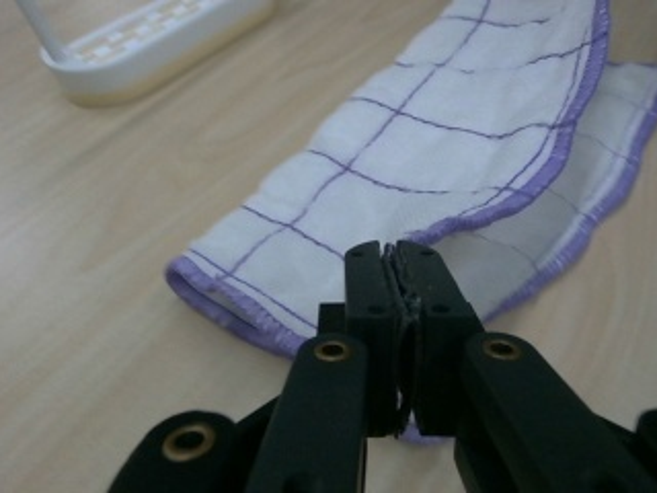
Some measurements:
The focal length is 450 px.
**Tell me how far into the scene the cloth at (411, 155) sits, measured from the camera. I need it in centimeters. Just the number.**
21.8

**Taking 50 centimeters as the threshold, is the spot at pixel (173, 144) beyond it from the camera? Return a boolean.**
False

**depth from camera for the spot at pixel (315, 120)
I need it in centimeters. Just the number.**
24.8

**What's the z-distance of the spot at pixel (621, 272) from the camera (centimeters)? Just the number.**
17.4

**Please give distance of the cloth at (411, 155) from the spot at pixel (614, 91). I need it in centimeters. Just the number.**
12.3

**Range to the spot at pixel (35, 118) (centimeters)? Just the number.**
27.1

